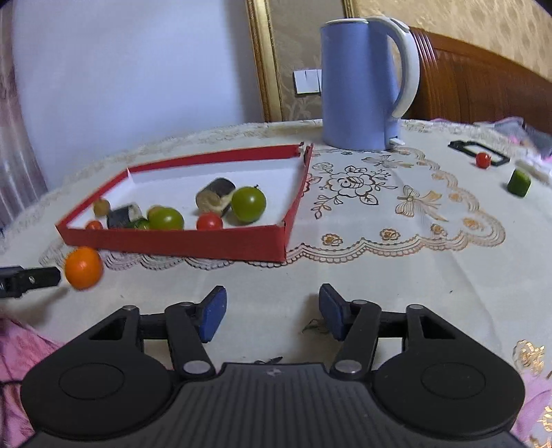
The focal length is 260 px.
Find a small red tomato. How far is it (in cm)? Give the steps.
Location: (209, 221)
Edge pixels: (196, 221), (222, 221)
Apparent size = 222 − 196 = 26 px
Real size ≈ 2.4 cm
Depth = focal length × real size / apparent size = 260 × 2.4 / 26 = 24.0 cm
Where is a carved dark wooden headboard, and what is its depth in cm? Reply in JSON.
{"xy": [466, 83], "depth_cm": 74.3}
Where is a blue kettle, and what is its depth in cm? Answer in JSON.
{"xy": [363, 101], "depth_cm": 34.9}
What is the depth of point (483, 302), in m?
0.13
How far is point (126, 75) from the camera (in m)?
0.80
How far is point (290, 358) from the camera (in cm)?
13.0
